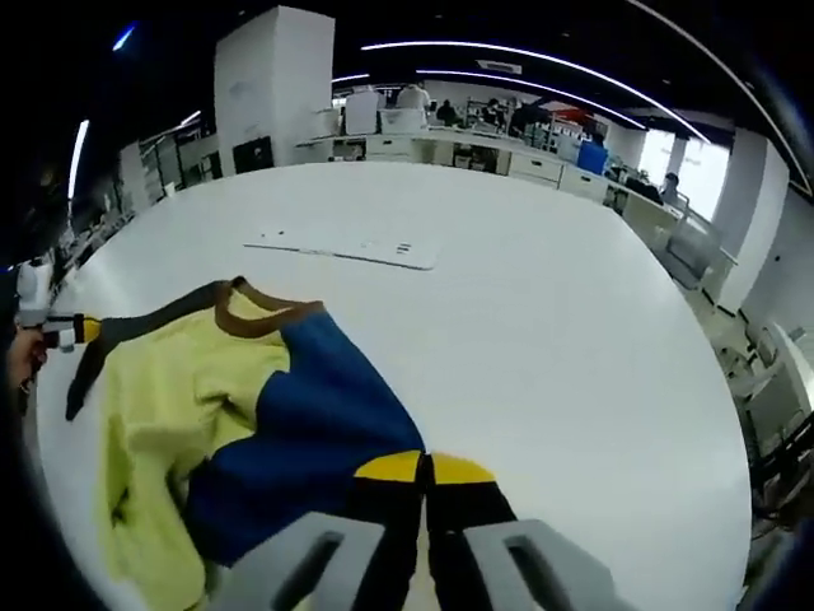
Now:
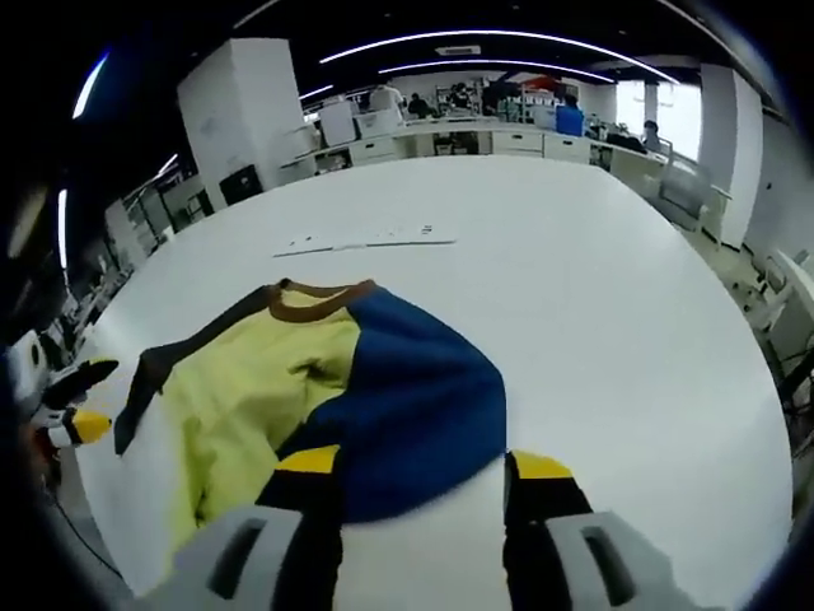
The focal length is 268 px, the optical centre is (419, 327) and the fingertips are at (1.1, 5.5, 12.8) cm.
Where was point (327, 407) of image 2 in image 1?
[231, 450]
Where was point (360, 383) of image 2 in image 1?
[267, 431]
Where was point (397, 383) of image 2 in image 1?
[303, 443]
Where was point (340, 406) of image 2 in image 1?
[242, 453]
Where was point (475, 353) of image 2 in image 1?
[400, 418]
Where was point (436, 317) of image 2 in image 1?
[372, 364]
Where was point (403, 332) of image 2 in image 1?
[328, 378]
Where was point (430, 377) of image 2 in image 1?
[340, 441]
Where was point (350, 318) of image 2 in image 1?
[283, 345]
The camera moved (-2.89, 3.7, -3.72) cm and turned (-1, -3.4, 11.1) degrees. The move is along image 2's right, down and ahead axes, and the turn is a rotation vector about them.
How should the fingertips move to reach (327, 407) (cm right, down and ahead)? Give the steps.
Match in image 1: (231, 450)
Lens distortion: too large to triangulate
Depth by eye ≈ 15.5 cm
Right of the camera ≈ -5.8 cm
Down from the camera ≈ 5.0 cm
Offset = (right, down, depth) − fingertips = (-5.8, 5.0, 15.5) − (1.1, 5.5, 12.8) = (-6.9, -0.5, 2.7) cm
Would the fingertips close on that exact spot? no
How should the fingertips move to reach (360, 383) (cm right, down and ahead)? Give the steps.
Match in image 1: (267, 431)
Lens distortion: too large to triangulate
Depth by eye ≈ 17.2 cm
Right of the camera ≈ -3.9 cm
Down from the camera ≈ 3.7 cm
Offset = (right, down, depth) − fingertips = (-3.9, 3.7, 17.2) − (1.1, 5.5, 12.8) = (-5.0, -1.8, 4.4) cm
Would the fingertips close on that exact spot? no
